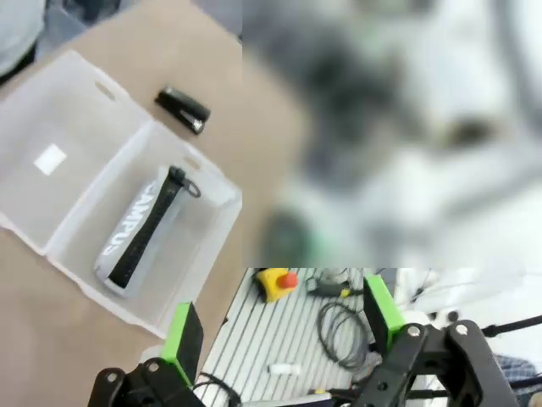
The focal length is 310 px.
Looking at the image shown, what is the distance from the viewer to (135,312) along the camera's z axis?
42.6cm

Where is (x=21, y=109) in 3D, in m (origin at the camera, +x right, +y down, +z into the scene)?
(-0.411, -0.161, 0.364)

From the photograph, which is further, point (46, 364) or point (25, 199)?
point (25, 199)

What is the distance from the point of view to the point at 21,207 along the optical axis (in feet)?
1.161

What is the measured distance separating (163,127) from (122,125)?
0.297ft

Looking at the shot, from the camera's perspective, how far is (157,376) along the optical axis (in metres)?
0.087

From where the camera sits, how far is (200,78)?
2.225 ft

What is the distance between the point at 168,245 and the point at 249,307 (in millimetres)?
304

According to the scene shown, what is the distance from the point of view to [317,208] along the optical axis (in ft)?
3.056

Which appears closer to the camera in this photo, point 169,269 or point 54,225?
point 54,225

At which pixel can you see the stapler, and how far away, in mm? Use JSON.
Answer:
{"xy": [184, 109], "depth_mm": 578}

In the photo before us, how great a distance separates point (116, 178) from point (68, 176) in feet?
0.280

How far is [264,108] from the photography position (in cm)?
79.2

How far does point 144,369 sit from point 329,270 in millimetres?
859

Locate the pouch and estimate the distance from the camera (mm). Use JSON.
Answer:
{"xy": [140, 233], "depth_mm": 383}

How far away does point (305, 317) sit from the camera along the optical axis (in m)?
0.815

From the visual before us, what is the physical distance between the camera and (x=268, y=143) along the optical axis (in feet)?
2.472

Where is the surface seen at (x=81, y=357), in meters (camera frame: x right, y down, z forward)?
(-0.275, 0.215, 0.347)

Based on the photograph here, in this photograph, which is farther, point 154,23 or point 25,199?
point 154,23
